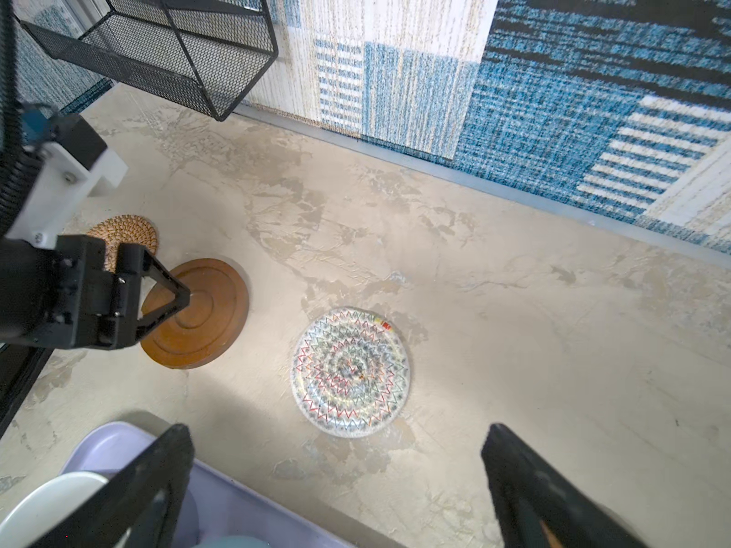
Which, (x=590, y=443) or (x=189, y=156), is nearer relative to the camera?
(x=590, y=443)

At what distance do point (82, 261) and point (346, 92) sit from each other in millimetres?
349

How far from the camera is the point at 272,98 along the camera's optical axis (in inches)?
18.16

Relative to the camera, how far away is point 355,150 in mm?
429

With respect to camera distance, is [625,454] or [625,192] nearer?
[625,454]

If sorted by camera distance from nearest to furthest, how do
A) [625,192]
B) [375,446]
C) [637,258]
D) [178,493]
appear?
[178,493]
[375,446]
[637,258]
[625,192]

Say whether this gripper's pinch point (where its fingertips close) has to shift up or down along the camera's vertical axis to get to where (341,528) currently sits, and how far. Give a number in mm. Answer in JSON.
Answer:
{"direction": "down", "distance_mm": 126}

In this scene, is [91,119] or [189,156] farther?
[91,119]

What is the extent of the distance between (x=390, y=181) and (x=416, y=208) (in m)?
0.05

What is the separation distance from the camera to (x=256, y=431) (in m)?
0.26

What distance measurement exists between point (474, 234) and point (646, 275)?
6.29 inches

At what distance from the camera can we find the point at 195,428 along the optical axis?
257mm

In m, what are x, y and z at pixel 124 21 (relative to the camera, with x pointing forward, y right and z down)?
(0.435, -0.368, -0.362)

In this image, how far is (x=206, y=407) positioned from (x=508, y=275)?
311 mm

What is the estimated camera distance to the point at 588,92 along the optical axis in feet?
1.00

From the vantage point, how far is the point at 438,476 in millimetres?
244

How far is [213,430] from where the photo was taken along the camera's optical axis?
0.26 m

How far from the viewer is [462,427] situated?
26.0 centimetres

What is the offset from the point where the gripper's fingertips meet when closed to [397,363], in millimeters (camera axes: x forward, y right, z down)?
(182, 37, 24)

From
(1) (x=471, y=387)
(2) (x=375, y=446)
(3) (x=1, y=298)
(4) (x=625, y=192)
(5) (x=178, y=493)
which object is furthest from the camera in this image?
(4) (x=625, y=192)

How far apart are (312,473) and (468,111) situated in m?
0.38

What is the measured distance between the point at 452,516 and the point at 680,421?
0.631 feet

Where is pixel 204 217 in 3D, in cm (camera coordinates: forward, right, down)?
(36.3, -19.9, -6.5)

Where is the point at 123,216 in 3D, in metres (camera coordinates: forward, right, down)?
(0.361, -0.305, -0.067)

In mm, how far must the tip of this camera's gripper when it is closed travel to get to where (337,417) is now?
174

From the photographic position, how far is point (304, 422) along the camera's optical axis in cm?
26.0

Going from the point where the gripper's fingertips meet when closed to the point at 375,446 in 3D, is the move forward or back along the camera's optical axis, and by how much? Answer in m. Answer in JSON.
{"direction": "forward", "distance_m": 0.159}
